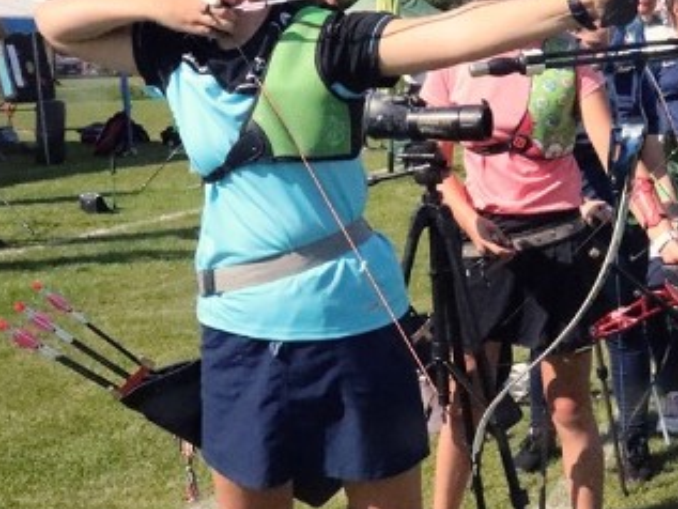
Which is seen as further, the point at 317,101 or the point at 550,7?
the point at 317,101

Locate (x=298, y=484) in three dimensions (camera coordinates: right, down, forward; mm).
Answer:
(-80, 486, 2627)

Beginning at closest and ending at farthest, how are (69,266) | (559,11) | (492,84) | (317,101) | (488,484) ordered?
(559,11), (317,101), (492,84), (488,484), (69,266)

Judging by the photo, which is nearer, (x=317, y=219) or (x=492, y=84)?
(x=317, y=219)

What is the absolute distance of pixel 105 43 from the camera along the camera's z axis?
2.55m

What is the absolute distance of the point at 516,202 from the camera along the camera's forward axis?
348 cm

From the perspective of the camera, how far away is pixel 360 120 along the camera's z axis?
7.88 feet

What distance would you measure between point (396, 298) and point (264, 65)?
21.7 inches

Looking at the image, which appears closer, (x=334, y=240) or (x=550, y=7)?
(x=550, y=7)

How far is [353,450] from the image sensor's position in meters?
2.46

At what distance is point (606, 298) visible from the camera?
370 cm

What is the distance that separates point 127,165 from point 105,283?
9.10 m

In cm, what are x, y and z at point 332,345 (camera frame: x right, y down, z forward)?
(-1, 18, 245)

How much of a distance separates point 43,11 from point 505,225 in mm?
1497

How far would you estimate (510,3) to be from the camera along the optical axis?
2.03m

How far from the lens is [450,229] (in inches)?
112

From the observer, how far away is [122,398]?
2.86m

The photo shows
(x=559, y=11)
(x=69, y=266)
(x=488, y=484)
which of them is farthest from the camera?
(x=69, y=266)

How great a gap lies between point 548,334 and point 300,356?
122 cm

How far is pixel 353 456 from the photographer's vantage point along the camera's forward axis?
246cm

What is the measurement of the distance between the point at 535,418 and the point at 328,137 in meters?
2.43

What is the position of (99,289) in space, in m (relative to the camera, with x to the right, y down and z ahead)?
(-1.58, 0.23, 8.58)

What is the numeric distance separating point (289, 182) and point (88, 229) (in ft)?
30.5
